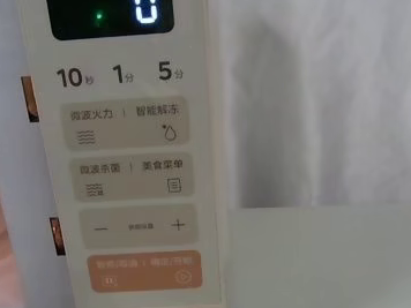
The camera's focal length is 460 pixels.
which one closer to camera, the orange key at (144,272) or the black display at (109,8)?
The black display
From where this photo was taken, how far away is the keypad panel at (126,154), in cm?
About 21cm
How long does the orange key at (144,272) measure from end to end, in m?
About 0.06m
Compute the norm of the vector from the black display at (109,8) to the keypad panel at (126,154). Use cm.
About 6cm
